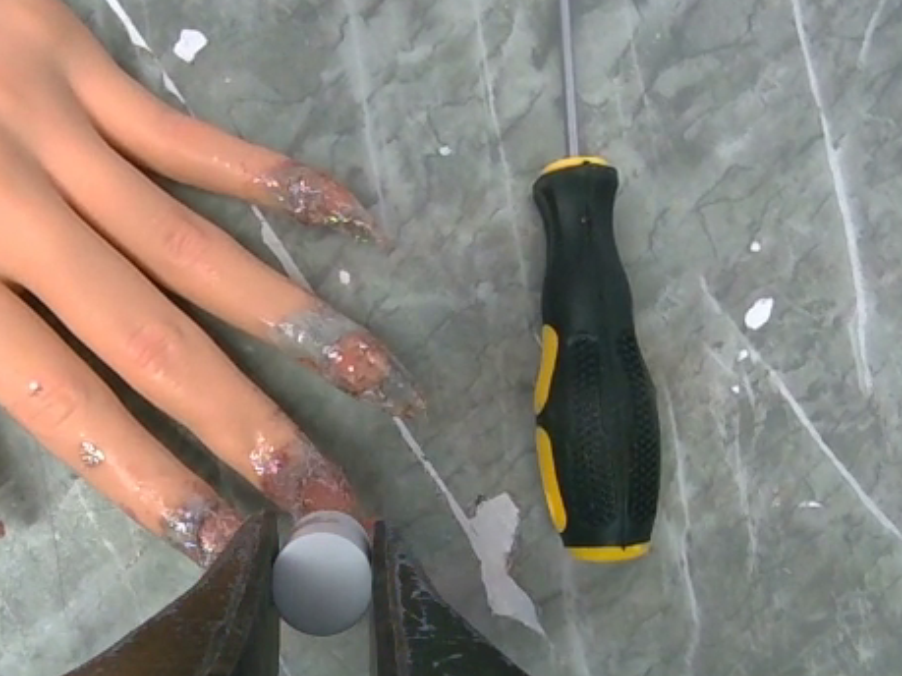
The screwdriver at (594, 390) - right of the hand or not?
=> Yes.
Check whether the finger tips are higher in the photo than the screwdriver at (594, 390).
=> No.
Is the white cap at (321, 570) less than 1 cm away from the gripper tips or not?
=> No.
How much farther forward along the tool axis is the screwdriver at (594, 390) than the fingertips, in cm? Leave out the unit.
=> 3.6
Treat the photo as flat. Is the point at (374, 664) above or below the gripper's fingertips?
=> Below.
